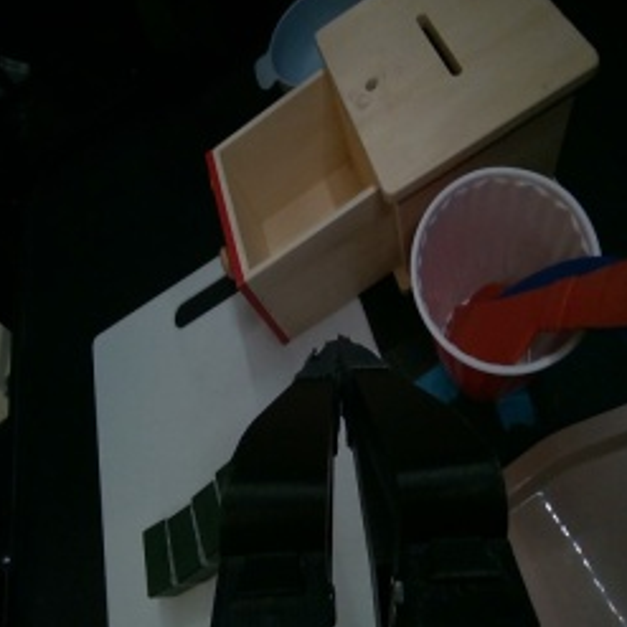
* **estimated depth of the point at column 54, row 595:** 35cm
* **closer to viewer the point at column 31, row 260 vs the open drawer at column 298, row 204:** The open drawer at column 298, row 204
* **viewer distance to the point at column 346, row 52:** 32cm
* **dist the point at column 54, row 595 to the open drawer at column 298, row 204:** 34cm
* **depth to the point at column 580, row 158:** 34cm
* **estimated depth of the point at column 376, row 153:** 28cm
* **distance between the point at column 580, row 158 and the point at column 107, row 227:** 51cm
